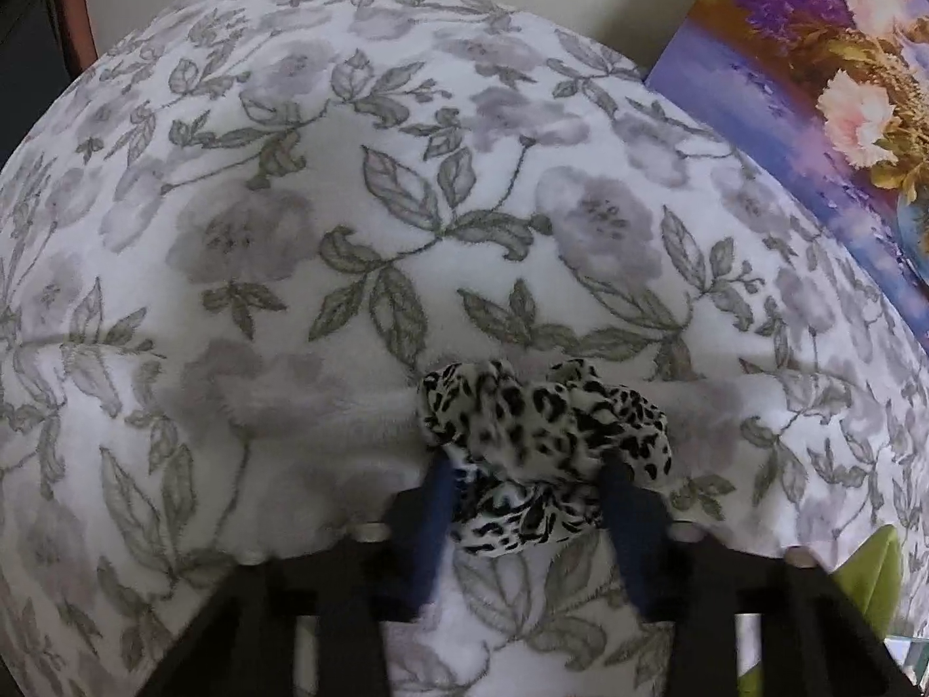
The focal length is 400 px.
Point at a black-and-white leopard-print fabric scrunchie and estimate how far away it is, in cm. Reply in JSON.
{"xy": [526, 446], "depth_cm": 10.5}
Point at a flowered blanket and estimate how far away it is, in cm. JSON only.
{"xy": [315, 189], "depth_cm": 15.0}
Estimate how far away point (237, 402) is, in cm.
11.0
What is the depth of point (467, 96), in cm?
19.1
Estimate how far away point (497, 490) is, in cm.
10.8
